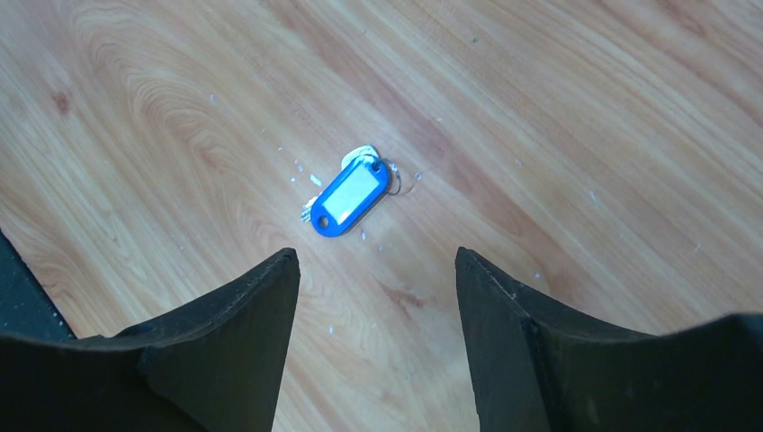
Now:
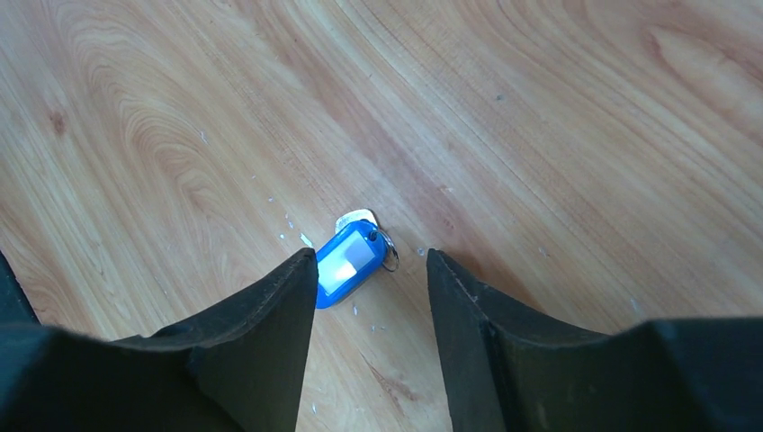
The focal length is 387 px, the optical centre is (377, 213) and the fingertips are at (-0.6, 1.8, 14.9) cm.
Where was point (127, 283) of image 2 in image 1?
[142, 245]
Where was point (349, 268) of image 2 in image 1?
[355, 199]
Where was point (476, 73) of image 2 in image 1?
[455, 22]
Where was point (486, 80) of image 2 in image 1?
[463, 27]
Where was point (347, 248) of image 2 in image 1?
[353, 182]
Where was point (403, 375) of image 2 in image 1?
[410, 286]
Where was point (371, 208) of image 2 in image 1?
[372, 144]
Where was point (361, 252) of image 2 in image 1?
[365, 183]
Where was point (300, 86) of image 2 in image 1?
[303, 46]
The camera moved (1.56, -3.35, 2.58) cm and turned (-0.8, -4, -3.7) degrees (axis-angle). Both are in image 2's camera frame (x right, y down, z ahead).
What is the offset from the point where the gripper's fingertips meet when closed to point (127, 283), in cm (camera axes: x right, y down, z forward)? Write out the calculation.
Same point in image 1: (142, 245)
Lens distortion: small
Without the rotation = (142, 245) rotated by (0.8, 4, 3.7) degrees = (176, 225)
Disparity in y = 225 - 283 = -58 px
Pixels from centre = 225 - 213 = 12 px
Depth = (focal length * move down - pixels from centre * move ahead) / disparity = (387 * (-3.35) - 12 * 2.58) / (-58) = (-1296.45 - 30.96) / (-58) = -1327.41 / (-58) = 22.9 cm
Right of the camera: about -15.0 cm
Down from the camera: about 4.1 cm
Offset = (right, down, depth) - fingertips = (-15.0, 4.1, 22.9) - (-0.6, 1.8, 14.9) = (-14.4, 2.3, 8.0) cm
Is that point where the fingertips would close? no
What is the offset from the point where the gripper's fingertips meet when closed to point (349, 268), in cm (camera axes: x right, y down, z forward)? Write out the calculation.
Same point in image 1: (355, 199)
Lens distortion: small
Without the rotation = (355, 199) rotated by (0.8, 4, 3.7) degrees = (383, 193)
Disparity in y = 193 - 268 = -75 px
Pixels from centre = 193 - 213 = -20 px
Depth = (focal length * move down - pixels from centre * move ahead) / disparity = (387 * (-3.35) - (-20) * 2.58) / (-75) = (-1296.45 - (-51.6)) / (-75) = -1244.85 / (-75) = 16.6 cm
Right of the camera = (x - centre x) * depth / focal length = (349 - 377) * 16.6 / 387 = -1.2 cm
Down from the camera = (y - centre y) * depth / focal length = (268 - 213) * 16.6 / 387 = 2.4 cm
Offset = (right, down, depth) - fingertips = (-1.2, 2.4, 16.6) - (-0.6, 1.8, 14.9) = (-0.6, 0.6, 1.7) cm
Is that point where the fingertips would close? maybe
